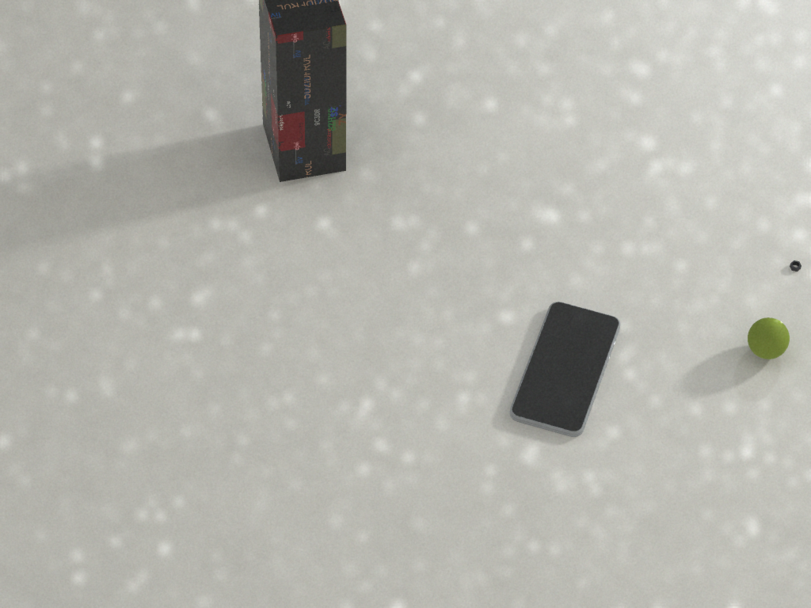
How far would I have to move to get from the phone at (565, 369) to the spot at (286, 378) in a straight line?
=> Best guess: 0.26 meters.
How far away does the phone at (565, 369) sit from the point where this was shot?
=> It's roughly 2.35 meters from the lens.
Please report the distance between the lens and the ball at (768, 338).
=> It's roughly 2.34 meters from the lens.
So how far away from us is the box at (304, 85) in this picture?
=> It's 2.40 meters away.
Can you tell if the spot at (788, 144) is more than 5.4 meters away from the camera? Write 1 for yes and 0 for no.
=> 0
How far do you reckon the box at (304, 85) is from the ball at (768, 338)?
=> I get 0.51 meters.
